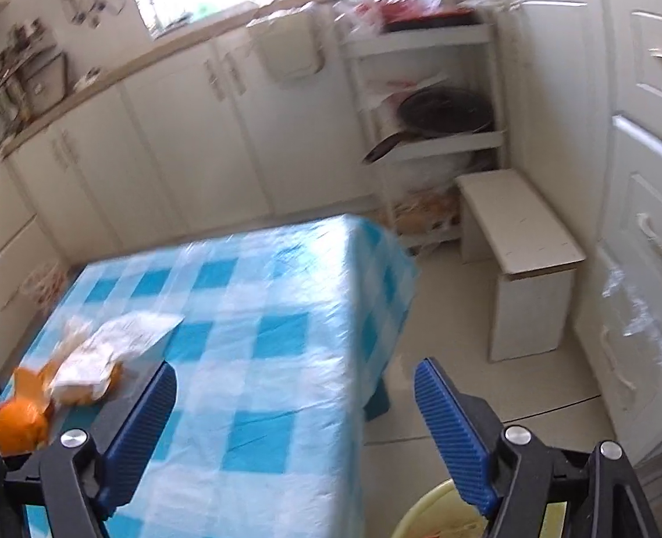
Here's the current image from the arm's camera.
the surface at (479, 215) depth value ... 69.7 cm
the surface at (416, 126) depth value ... 87.8 cm
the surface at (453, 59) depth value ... 88.7 cm
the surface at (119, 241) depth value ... 135.7 cm
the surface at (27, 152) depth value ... 105.1 cm
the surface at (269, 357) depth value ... 31.8 cm
